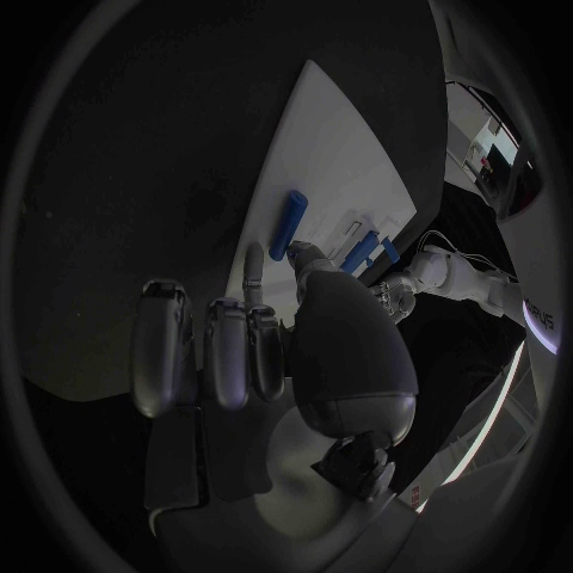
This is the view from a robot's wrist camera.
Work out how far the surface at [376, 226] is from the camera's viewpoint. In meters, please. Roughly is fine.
It's about 0.23 metres away.
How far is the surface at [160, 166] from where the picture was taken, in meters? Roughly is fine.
0.06 metres or so.
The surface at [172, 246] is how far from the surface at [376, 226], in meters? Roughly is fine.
About 0.27 metres, straight-line.
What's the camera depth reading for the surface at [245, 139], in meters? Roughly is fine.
I'd estimate 0.07 metres.
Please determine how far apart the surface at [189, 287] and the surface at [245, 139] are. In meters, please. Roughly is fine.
I'd say 0.11 metres.
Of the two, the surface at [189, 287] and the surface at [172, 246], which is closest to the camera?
the surface at [172, 246]
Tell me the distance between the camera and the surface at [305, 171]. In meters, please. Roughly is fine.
Estimated at 0.10 metres.
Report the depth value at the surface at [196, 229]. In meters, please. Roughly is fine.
The surface at [196, 229] sits about 0.10 metres away.
